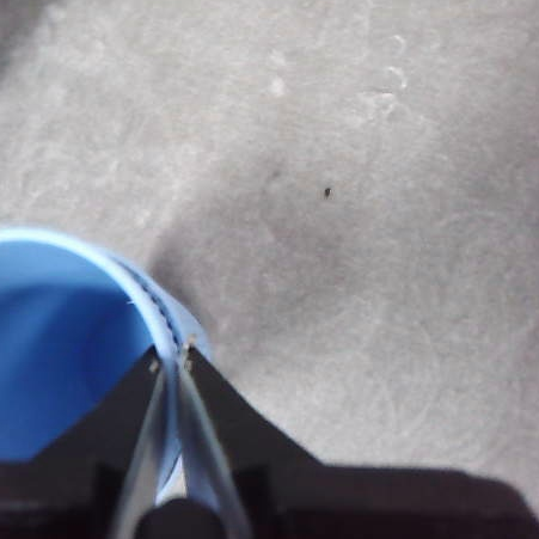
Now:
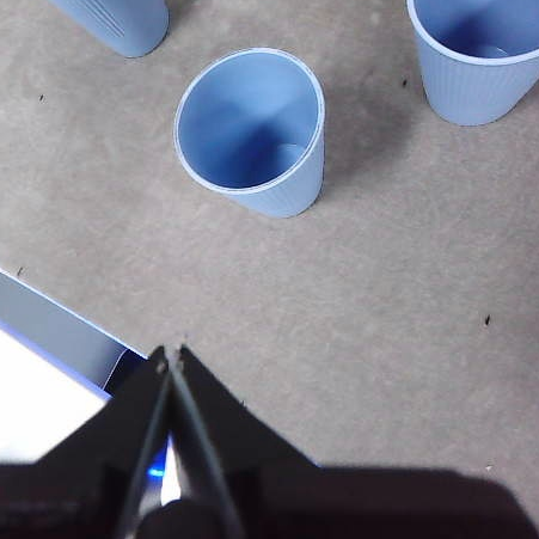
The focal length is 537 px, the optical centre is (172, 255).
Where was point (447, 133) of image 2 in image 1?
[396, 275]
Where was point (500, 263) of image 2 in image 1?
hidden
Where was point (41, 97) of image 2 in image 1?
out of view
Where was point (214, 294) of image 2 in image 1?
hidden
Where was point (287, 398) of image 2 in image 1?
out of view
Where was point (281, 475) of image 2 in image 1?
on the gripper
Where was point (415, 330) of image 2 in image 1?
out of view
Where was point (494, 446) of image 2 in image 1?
out of view
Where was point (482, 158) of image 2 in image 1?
[451, 318]
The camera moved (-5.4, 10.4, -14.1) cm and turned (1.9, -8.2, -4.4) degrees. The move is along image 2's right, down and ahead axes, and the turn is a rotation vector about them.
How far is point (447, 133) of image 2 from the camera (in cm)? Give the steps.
Same point in image 1: (396, 275)
Lens distortion: small
Corrected for the turn = (396, 275) rotated by (-1.9, 8.2, 4.4) degrees = (490, 317)
Shift in y = 317 - 133 = 184 px
Pixels from centre = 317 - 255 = 62 px
Depth = (focal length * move down - pixels from centre * move ahead) / shift = (537 * 10.4 - 62 * (-14.1)) / 184 = (5584.8 - (-874.2)) / 184 = 6459 / 184 = 35.1 cm
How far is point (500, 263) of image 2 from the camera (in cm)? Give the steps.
Same point in image 1: hidden, so can't triangulate
Depth: about 32.9 cm
